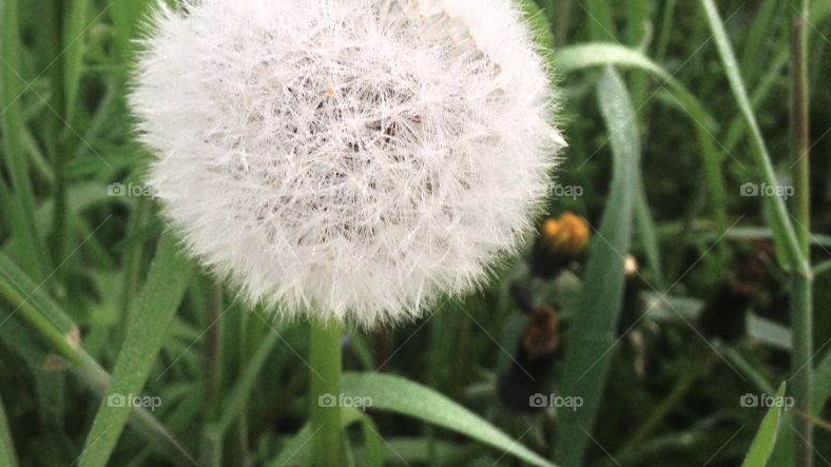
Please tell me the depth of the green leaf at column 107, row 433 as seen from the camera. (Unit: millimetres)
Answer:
182
